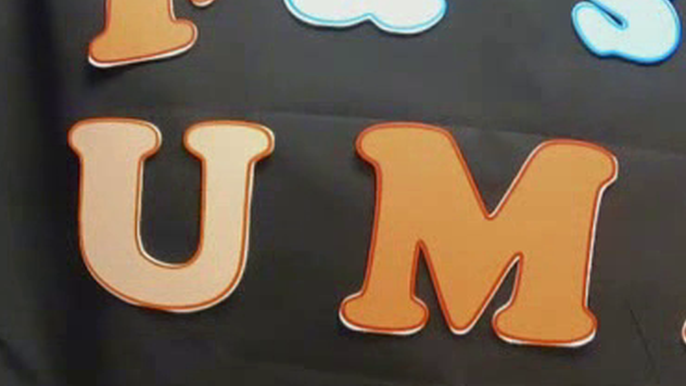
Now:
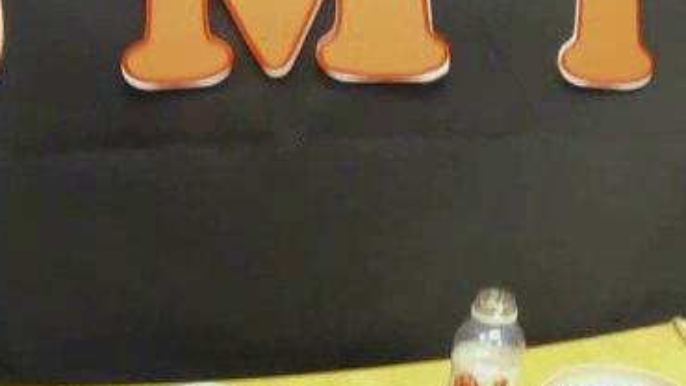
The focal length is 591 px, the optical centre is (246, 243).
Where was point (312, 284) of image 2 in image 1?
out of view
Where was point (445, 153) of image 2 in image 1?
out of view
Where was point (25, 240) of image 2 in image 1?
out of view
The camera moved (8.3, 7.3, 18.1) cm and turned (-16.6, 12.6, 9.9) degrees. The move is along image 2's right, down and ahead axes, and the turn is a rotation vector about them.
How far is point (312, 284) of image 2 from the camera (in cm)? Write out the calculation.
Same point in image 1: out of view, so can't triangulate
Depth by eye ≈ 70.3 cm
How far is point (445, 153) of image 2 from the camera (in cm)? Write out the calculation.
Same point in image 1: out of view, so can't triangulate
Depth by eye ≈ 65.1 cm
